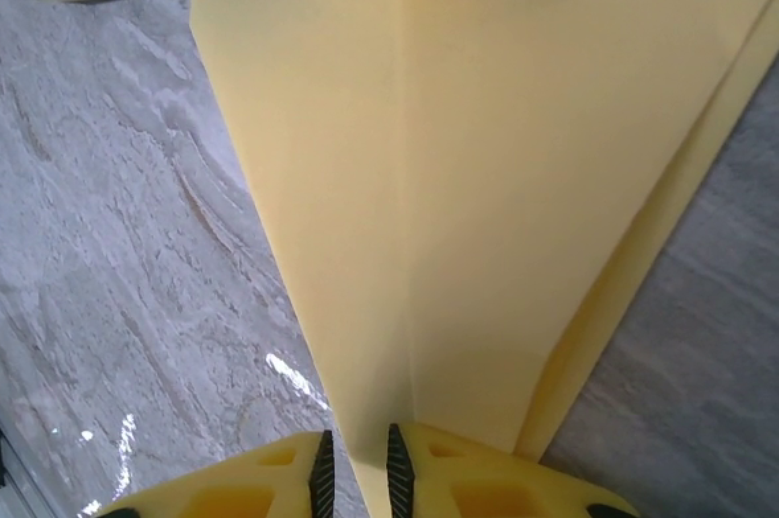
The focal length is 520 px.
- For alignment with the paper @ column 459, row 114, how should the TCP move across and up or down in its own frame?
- right: 14 millimetres, up: 59 millimetres
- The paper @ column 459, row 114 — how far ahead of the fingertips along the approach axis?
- 6 millimetres
